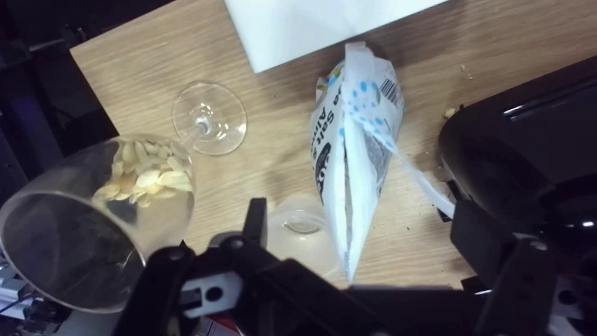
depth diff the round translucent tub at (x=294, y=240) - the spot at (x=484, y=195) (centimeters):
16.2
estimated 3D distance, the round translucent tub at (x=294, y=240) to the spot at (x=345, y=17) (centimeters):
25.1
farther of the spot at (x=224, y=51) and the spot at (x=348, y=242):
spot at (x=224, y=51)
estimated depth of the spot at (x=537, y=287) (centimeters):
8.7
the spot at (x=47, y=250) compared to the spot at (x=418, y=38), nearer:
spot at (x=47, y=250)
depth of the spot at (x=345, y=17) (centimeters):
24.5
